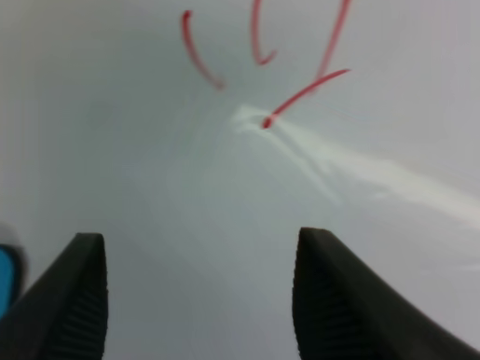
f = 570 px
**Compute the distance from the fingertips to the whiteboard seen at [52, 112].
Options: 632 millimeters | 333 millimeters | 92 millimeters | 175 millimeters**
175 millimeters

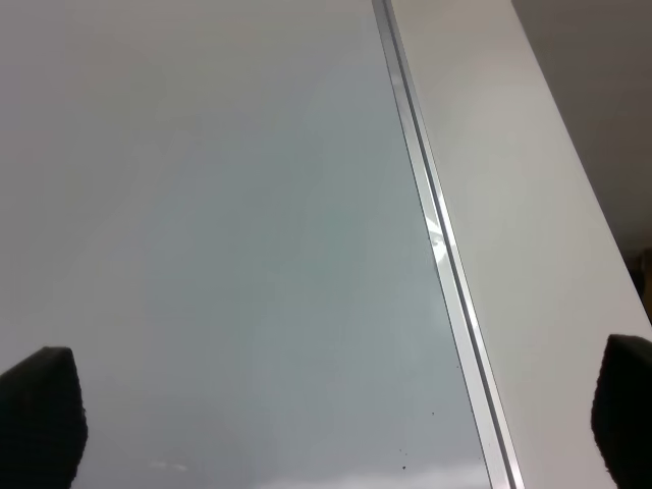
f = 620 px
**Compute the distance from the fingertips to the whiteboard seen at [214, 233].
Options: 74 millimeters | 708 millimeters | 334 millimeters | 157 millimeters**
334 millimeters

